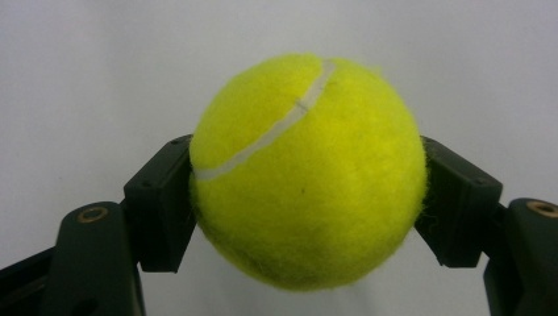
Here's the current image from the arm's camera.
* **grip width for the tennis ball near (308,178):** 6.3 centimetres
